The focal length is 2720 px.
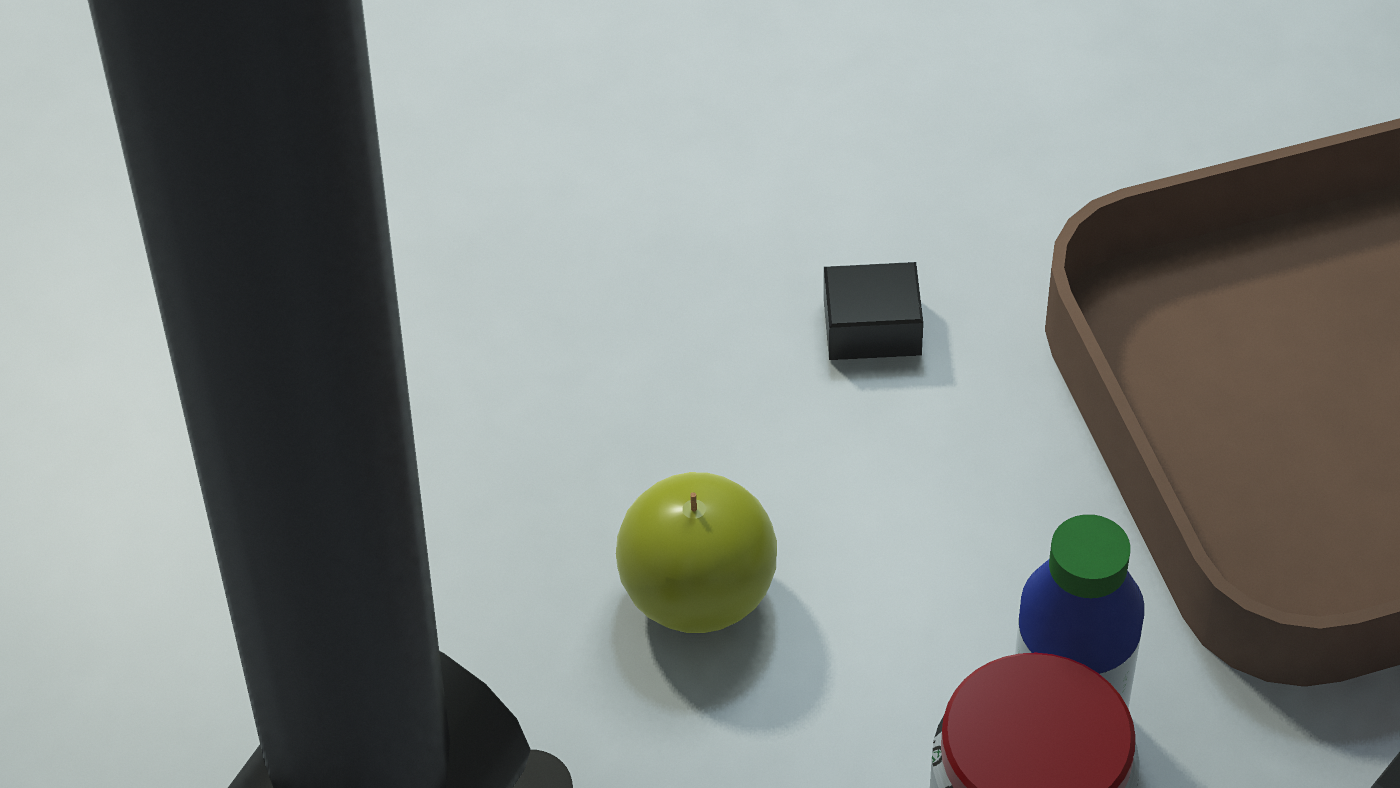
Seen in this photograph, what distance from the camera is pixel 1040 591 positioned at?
1.05 metres

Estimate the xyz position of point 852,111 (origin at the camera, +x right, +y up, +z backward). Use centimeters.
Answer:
(7.6, 14.1, -136.3)

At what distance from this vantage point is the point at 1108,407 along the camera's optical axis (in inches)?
47.15

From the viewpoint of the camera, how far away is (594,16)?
1.41 metres

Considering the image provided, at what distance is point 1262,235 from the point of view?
129.9cm

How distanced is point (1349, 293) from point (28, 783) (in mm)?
636

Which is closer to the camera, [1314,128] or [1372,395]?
[1372,395]

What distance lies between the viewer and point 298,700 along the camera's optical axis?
84.1 cm

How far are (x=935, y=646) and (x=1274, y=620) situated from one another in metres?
0.14

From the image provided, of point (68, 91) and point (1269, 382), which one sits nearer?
point (1269, 382)

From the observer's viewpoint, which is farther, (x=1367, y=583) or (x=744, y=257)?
(x=744, y=257)

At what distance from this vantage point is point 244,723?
115.3 centimetres

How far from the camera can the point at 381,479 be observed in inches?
30.04

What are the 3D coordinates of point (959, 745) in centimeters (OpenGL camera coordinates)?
(9.6, -13.1, -101.2)

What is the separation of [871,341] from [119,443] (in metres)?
0.35

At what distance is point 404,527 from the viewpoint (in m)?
0.79

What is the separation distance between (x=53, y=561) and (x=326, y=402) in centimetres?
52.8

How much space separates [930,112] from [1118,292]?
0.15 meters

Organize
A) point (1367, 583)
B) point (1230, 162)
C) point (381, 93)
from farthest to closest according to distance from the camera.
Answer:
point (381, 93), point (1230, 162), point (1367, 583)

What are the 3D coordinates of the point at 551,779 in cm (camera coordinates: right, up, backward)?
(-6.0, -15.6, -110.3)

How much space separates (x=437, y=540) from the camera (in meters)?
1.21

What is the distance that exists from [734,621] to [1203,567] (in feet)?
0.65

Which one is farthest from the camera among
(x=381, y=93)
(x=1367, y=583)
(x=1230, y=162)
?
(x=381, y=93)
